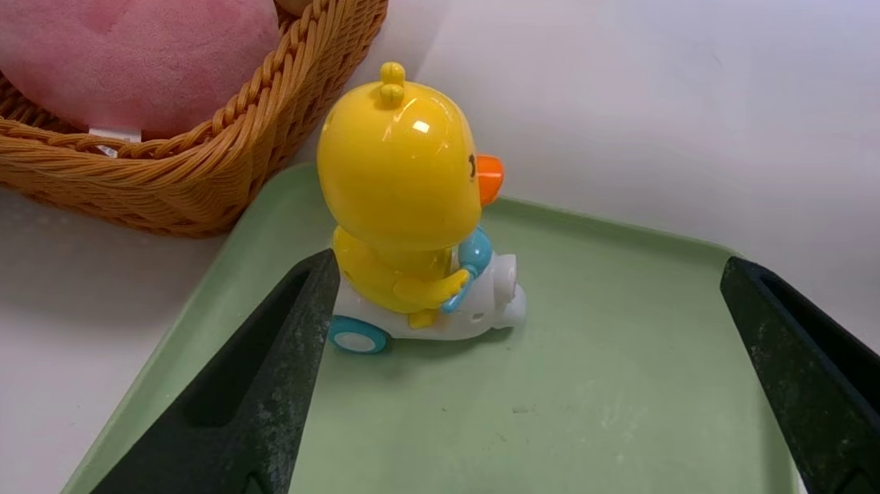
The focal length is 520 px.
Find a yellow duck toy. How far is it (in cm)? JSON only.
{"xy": [409, 181], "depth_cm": 14.9}
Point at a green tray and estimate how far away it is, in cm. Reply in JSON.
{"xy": [567, 437], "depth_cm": 22.1}
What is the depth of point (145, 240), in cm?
26.1
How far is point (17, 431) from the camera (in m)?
0.213
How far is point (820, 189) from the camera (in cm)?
31.4
